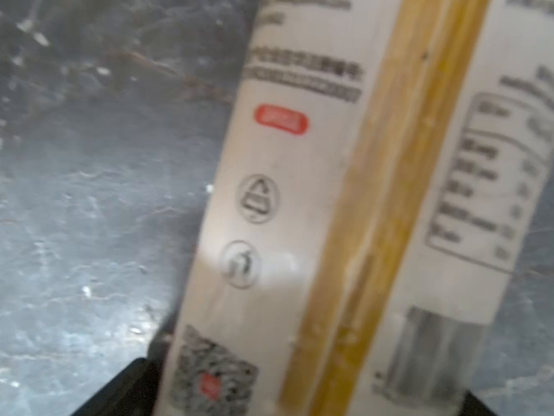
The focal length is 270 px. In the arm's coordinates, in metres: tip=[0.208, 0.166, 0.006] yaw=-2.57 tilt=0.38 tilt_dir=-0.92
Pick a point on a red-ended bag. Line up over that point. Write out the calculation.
Red-ended bag: pixel (333, 183)
Going straight down, the gripper lands at: (282, 371)
Offset right in the image ≈ 0.011 m
Offset up in the image ≈ 0.060 m
Image right, in the arm's axes = (cos(yaw), sin(yaw)) = (cos(-2.57), sin(-2.57)) = (-0.841, -0.541)
Image up, in the arm's axes = (-sin(yaw), cos(yaw)) = (0.541, -0.841)
Move = offset right × image right + offset up × image up = 0.011 × (-0.841, -0.541) + 0.060 × (0.541, -0.841) = (0.023, -0.056) m
Goal = tip + move = (0.208, 0.166) + (0.023, -0.056) = (0.231, 0.110) m
Distance to move = √(0.023² + (-0.056)²) = 0.061 m
Already lined up (within 0.02 m)? 0.061 ≥ 0.02, so no
